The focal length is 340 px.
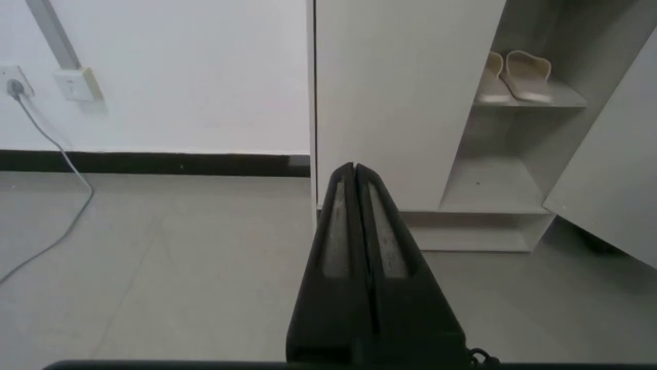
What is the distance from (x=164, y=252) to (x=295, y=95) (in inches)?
16.95

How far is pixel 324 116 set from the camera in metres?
0.48

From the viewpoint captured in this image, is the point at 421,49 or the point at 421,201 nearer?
the point at 421,49

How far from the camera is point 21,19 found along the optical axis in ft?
2.12

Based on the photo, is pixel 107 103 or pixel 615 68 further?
pixel 107 103

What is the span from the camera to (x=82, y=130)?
80.5 centimetres

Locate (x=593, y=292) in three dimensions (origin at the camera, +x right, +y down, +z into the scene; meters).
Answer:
(0.524, 0.200, 0.662)

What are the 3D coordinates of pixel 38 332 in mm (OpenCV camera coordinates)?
(-491, 242, 578)

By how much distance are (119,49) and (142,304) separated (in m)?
0.50

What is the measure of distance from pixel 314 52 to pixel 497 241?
1.833 ft

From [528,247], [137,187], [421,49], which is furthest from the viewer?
[137,187]

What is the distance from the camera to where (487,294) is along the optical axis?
651 mm

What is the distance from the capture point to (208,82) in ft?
2.37

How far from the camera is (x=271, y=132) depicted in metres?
0.80

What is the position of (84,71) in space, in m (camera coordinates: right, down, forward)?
(-0.499, -0.245, 0.697)

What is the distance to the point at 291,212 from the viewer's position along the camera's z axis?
79.1 centimetres

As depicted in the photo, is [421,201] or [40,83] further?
[40,83]

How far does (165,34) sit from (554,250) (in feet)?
3.02

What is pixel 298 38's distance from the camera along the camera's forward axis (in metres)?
0.66

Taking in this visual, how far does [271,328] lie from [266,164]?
410 mm

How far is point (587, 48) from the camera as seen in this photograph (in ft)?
1.79

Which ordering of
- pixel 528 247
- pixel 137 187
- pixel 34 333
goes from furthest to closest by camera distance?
pixel 137 187 → pixel 528 247 → pixel 34 333

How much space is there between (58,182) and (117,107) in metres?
0.28
